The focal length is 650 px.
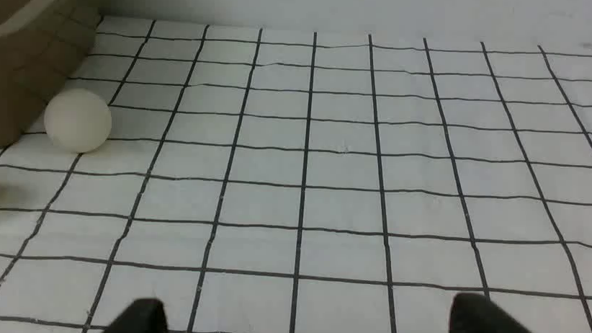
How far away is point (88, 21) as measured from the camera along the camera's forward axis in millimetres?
551

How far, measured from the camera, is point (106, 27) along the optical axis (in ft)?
2.067

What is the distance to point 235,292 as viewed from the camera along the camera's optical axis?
34.7cm

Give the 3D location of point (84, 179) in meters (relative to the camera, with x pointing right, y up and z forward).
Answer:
(-0.138, -0.008, 0.425)

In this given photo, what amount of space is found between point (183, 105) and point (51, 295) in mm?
213

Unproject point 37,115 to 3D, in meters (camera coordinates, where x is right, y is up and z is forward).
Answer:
(-0.191, 0.037, 0.480)

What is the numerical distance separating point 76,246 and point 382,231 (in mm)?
179

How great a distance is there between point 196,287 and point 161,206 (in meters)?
0.075

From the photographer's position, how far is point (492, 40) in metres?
0.634

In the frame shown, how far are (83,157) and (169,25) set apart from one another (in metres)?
0.236

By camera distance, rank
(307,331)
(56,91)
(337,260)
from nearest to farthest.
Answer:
(307,331) < (337,260) < (56,91)

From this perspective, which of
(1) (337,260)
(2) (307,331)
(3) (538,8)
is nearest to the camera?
(2) (307,331)

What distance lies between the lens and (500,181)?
444mm

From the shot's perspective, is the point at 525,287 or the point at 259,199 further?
the point at 259,199

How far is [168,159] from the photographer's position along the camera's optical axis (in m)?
0.449

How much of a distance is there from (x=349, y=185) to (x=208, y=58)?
22.0cm

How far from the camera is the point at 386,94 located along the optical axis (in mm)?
542

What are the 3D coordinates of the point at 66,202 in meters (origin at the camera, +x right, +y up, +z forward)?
(-0.142, -0.023, 0.403)

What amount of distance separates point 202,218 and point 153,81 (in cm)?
19.0

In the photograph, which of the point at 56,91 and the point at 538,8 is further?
the point at 538,8

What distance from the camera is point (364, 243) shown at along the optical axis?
0.386 meters

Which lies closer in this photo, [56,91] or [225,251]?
[225,251]

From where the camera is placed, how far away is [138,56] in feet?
1.910
